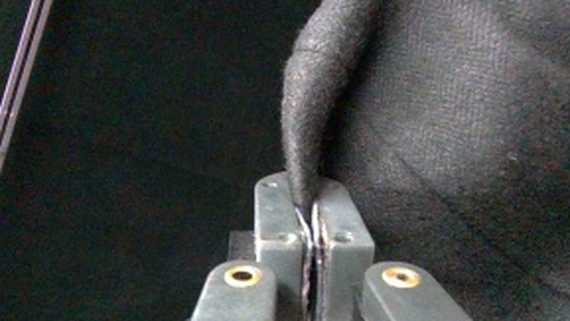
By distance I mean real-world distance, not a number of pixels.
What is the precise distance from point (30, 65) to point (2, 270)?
0.55 metres

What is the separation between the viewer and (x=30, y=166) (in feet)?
3.44

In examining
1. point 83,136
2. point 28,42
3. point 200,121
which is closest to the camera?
point 28,42

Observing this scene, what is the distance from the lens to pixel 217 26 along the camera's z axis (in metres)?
1.17

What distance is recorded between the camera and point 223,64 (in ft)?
3.96

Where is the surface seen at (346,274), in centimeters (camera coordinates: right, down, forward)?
(1.2, 2.2, 8.4)

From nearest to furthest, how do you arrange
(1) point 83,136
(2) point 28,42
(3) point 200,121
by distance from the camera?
(2) point 28,42 → (1) point 83,136 → (3) point 200,121

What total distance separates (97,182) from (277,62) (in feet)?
2.01

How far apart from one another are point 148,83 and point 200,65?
0.15 meters

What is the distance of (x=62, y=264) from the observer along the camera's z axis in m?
1.15

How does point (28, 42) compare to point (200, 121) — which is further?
point (200, 121)

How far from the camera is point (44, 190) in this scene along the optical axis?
1.08m

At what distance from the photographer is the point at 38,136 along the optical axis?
1039mm

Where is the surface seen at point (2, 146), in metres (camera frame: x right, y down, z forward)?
(-0.657, -0.033, 0.958)

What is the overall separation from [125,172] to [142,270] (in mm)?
319

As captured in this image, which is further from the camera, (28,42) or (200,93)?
(200,93)

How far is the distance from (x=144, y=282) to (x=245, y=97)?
64.1cm

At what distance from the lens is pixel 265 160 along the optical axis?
1338 mm

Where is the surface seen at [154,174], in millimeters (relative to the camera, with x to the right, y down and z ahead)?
(-371, 40, 1201)

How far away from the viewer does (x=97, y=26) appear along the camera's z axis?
103.9cm

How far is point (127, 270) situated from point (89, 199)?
0.831ft

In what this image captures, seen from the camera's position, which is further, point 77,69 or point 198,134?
point 198,134

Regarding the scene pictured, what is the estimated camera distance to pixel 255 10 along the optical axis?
3.960ft
